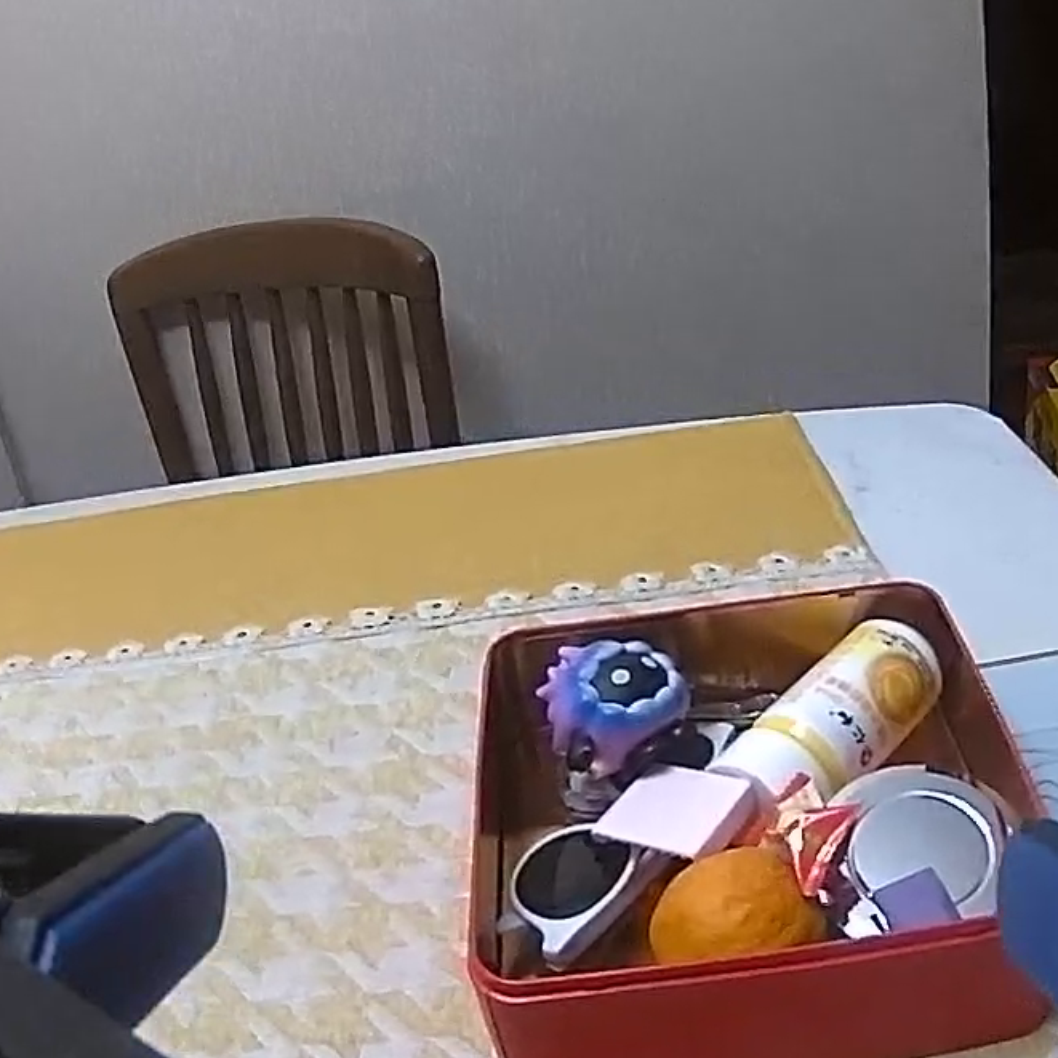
What's the orange at pixel x=725, y=906's width (inches)? Digits only. Answer: 1.8
What distance is there between the orange at pixel x=725, y=906 and the red tin box at pixel x=602, y=1036 (inches)? Digits only. Answer: 2.1
i need the depth for the red tin box at pixel x=602, y=1036
(Unit: inches) Digits only. Answer: 12.8
